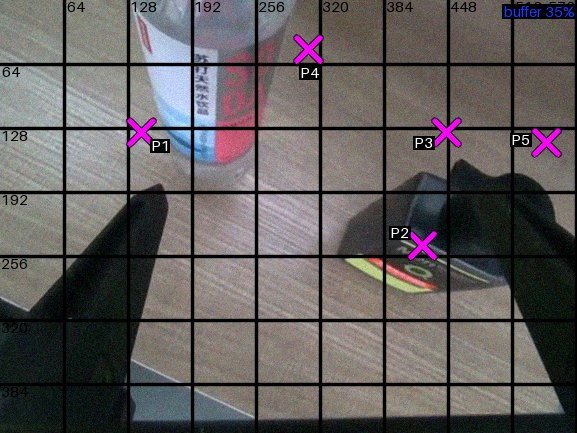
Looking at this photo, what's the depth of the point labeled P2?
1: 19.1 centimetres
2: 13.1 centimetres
1
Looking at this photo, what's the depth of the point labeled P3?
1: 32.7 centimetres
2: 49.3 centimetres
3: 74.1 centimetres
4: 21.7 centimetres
1
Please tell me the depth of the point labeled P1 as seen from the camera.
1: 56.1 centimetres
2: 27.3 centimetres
2
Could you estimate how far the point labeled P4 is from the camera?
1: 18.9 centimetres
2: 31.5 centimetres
2
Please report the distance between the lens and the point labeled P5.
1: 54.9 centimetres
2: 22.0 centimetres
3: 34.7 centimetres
3
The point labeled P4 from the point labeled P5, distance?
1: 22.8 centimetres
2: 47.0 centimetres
1
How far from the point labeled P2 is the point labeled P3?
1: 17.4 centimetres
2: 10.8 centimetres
1
